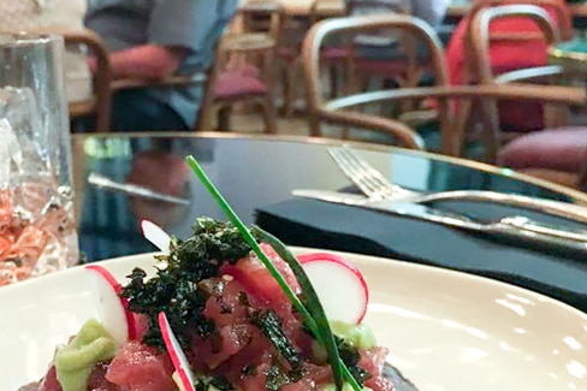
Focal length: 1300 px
Operator: I'd like the real length of the green herb sprig at (308, 290), please. Give it in centimeters.
Robot: 8.2
Operator: Please determine how far apart the green herb sprig at (308, 290) and the radish slice at (181, 368) are. Give it in centimeters.
Robot: 4.4
